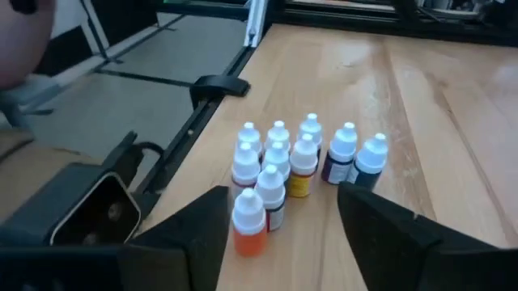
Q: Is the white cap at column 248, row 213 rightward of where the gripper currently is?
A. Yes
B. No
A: B. No
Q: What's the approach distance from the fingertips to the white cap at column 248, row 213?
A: 12 millimeters
